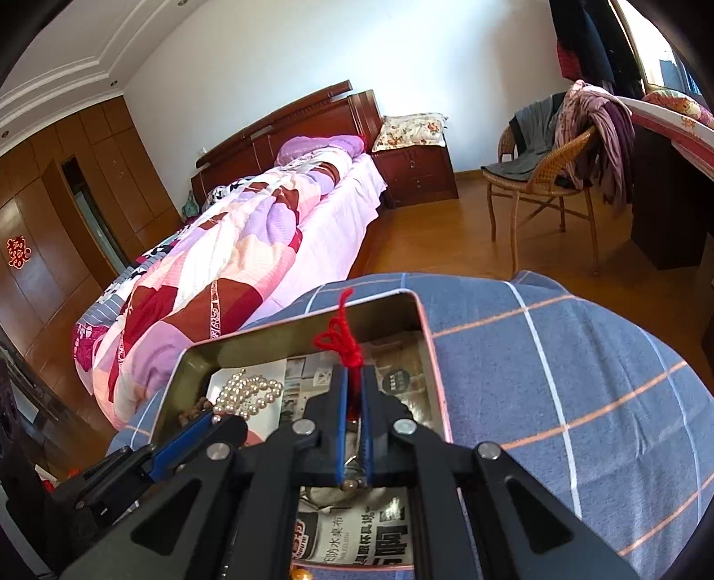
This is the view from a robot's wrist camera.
* **depth to pixel column 481, row 140:** 1.8 meters
* **depth to pixel column 438, row 195:** 1.8 meters
* **depth to pixel column 409, row 162:** 1.7 meters
* **depth to pixel column 284, row 281:** 0.8 meters
* **depth to pixel column 289, row 199:** 0.9 meters
